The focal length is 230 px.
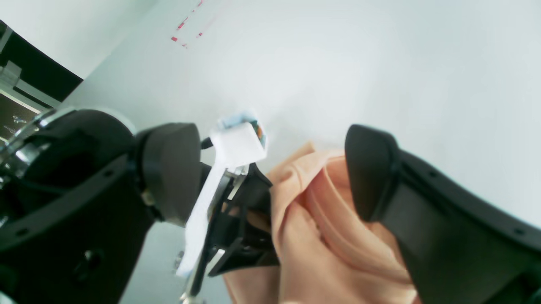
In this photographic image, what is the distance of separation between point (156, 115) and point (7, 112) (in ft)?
3.911

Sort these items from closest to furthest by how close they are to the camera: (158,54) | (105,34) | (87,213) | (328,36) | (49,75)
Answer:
1. (87,213)
2. (328,36)
3. (158,54)
4. (105,34)
5. (49,75)

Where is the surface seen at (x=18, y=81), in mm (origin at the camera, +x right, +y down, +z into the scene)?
(-1092, -307, 982)

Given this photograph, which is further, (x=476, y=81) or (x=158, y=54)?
(x=158, y=54)

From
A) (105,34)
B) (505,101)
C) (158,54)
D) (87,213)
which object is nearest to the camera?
(87,213)

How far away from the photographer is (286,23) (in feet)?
1.267

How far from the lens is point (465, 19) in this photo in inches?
11.15

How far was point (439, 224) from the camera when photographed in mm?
59

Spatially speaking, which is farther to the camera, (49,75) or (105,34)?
(49,75)

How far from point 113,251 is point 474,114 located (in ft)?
1.047

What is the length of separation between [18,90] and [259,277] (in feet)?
4.523

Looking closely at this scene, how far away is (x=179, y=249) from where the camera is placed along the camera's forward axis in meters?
0.288

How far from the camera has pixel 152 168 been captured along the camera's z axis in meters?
0.069

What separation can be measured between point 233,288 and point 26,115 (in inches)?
55.68

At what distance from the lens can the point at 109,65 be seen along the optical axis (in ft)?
1.753

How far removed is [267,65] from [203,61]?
0.443 ft

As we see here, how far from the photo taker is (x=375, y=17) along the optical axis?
330 mm

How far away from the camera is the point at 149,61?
484 millimetres

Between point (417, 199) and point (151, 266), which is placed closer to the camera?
point (417, 199)

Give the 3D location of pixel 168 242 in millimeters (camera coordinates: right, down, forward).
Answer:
(-131, 115, 297)

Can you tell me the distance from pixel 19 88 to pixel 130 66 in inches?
36.91

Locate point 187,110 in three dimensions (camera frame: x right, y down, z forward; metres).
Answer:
(-0.138, -0.070, 0.384)

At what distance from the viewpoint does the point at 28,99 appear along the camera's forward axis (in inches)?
40.22
